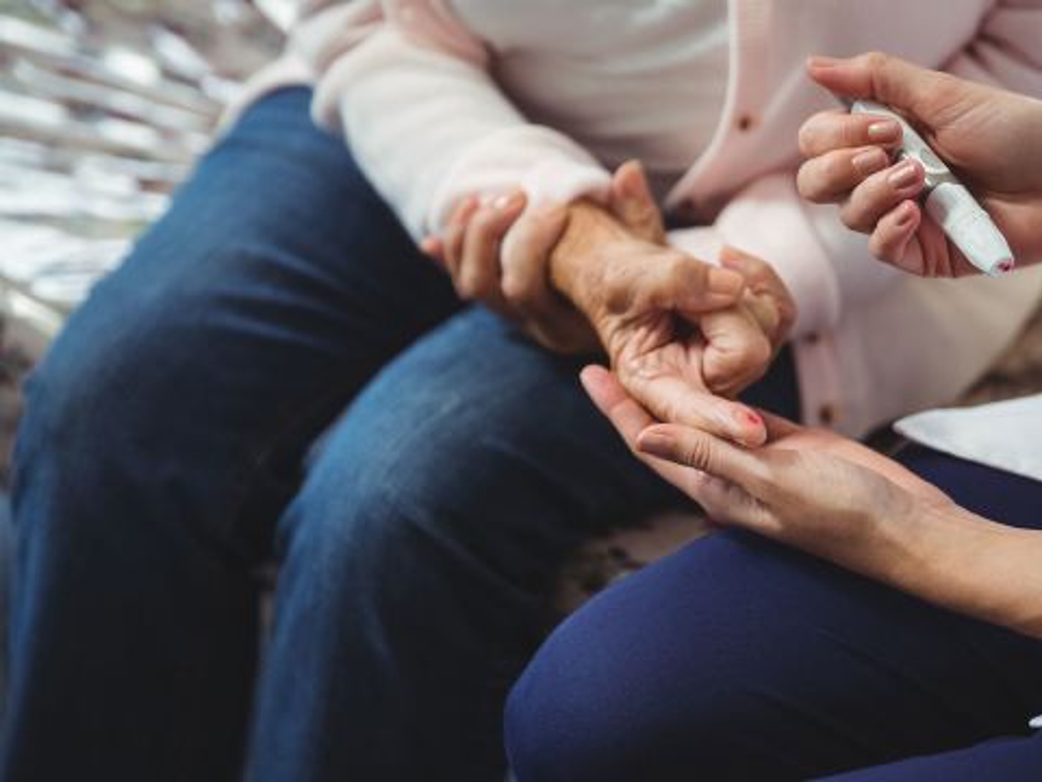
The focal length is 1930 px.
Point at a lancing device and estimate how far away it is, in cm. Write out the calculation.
Position in the image: (949, 200)
Edges: (871, 101), (1004, 270)
Span in pixels = √((1004 − 871)² + (270 − 101)²) = 215 px
True span ≈ 9.2 cm
Depth = focal length × true span ÷ span in pixels = 1930 × 9.2 ÷ 215 = 82.6 cm
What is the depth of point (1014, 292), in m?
1.181
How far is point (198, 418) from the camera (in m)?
1.069
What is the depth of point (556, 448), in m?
1.017
